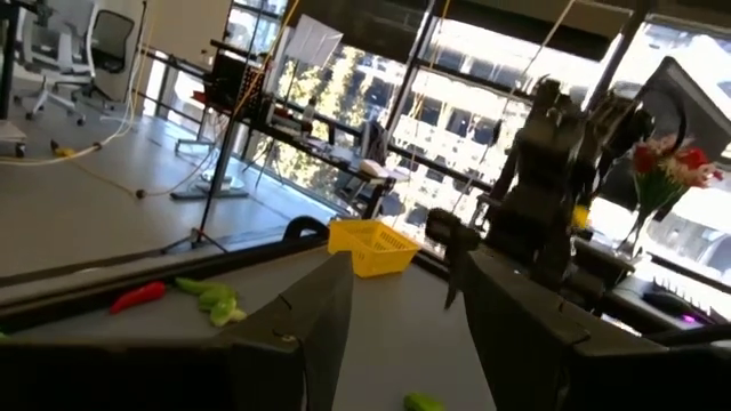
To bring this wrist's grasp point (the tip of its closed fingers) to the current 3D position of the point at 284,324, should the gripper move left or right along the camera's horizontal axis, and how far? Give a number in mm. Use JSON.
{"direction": "left", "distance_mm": 25}

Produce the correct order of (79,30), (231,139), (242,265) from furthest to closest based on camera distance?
(79,30) → (231,139) → (242,265)

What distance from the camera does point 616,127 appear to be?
499 millimetres

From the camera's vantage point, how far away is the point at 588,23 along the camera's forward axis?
2.711 meters

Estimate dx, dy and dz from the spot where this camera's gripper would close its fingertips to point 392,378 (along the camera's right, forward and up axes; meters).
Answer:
(0.015, 0.287, -0.163)

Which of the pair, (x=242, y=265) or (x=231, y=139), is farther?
(x=231, y=139)

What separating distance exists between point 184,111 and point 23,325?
402.2 centimetres

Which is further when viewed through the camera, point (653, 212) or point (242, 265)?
point (653, 212)

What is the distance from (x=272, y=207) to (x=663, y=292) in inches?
110.17

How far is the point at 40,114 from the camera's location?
322.4 centimetres

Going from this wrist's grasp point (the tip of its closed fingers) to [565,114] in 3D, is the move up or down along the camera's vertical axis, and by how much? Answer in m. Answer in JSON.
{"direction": "up", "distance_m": 0.121}

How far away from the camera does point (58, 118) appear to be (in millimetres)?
3325

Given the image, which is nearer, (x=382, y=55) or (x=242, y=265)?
(x=242, y=265)

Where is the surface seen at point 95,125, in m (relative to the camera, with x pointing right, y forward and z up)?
(-2.641, 3.533, 0.812)

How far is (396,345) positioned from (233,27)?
12.690 feet

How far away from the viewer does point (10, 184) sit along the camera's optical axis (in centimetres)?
205.5

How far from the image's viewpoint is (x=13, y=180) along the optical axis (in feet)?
6.901

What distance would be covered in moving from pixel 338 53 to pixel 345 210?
1500mm

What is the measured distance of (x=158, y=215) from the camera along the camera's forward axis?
235.9 cm

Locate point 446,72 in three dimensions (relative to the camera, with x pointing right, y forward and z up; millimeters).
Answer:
(673, 3224, 1195)

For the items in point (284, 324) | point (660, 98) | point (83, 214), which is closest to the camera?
point (284, 324)

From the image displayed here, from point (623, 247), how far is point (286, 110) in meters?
2.207

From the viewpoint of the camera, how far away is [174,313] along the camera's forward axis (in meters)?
0.366

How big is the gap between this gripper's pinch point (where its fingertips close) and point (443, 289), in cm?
60.9

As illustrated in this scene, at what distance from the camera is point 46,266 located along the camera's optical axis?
1.566 m

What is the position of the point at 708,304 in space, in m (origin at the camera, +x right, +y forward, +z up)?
(0.972, 1.049, -0.272)

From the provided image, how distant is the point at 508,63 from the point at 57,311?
132.16 inches
